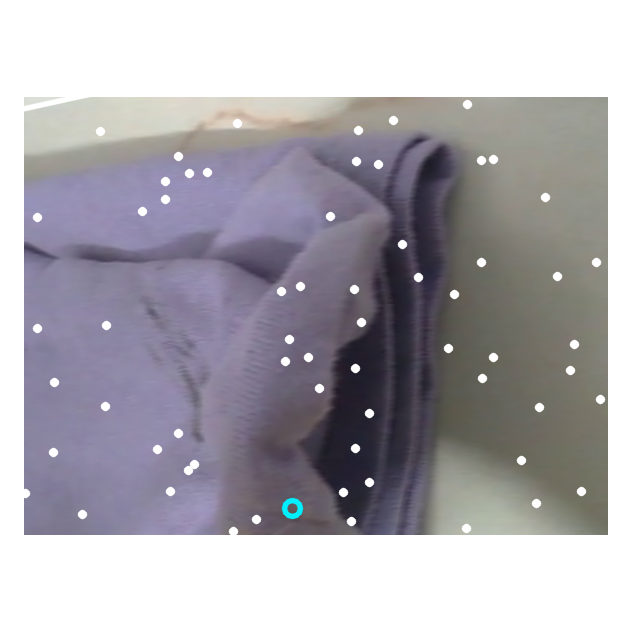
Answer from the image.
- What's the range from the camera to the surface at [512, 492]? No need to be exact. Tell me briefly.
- Roughly 10 cm from the viewpoint.
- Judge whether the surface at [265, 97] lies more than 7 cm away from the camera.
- Yep
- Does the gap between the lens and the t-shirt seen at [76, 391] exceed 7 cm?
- Yep
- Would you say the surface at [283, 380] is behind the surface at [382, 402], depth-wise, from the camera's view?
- Nope
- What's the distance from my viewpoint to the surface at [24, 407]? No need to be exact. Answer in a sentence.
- The camera is 19 cm from the surface at [24, 407].
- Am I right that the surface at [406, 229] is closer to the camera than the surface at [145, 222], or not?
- Yep
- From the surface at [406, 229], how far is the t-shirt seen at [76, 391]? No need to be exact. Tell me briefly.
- 11 cm or so.
